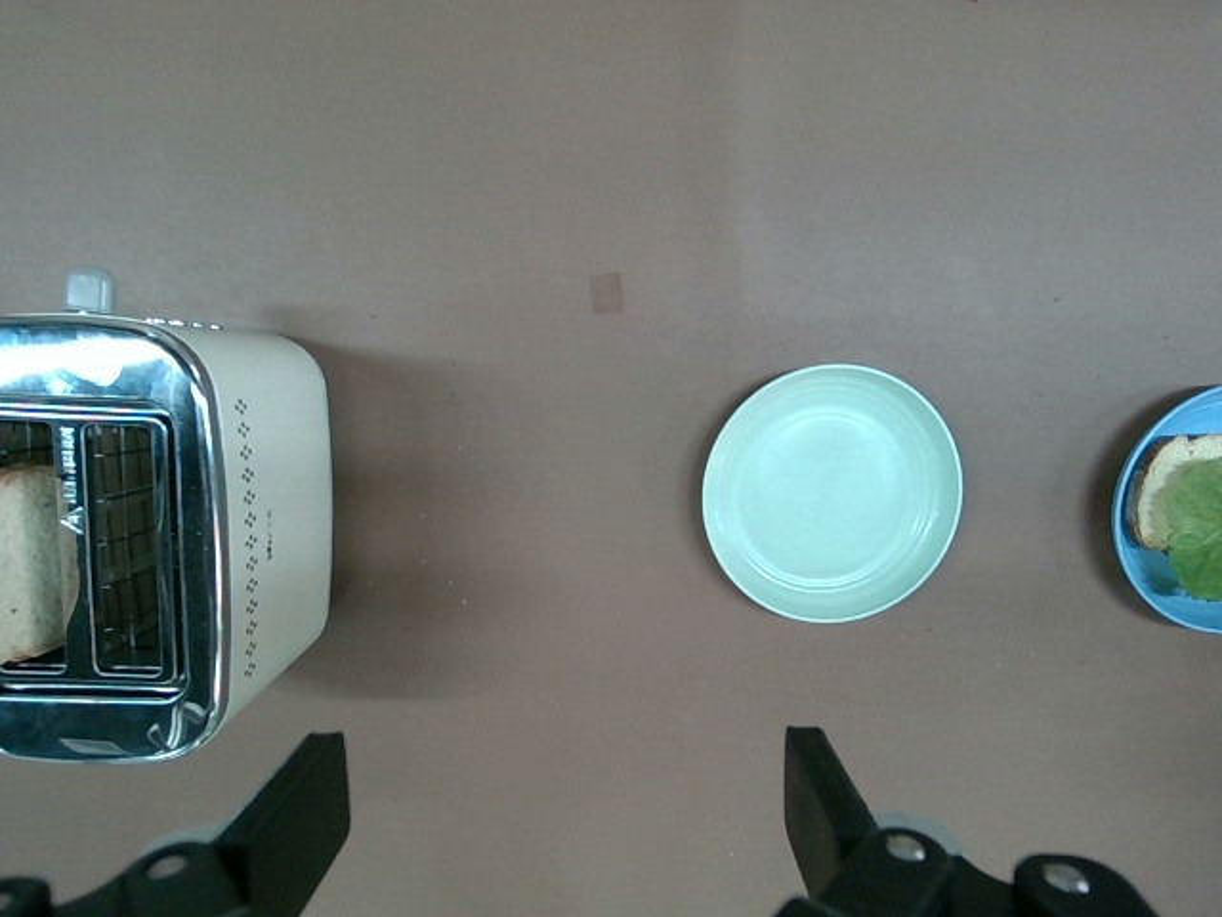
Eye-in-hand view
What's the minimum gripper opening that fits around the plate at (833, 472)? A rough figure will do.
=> The breadth of the plate at (833, 472) is about 8 inches.
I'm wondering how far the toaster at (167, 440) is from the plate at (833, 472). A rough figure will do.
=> Measured point to point, the plate at (833, 472) and the toaster at (167, 440) are 18 inches apart.
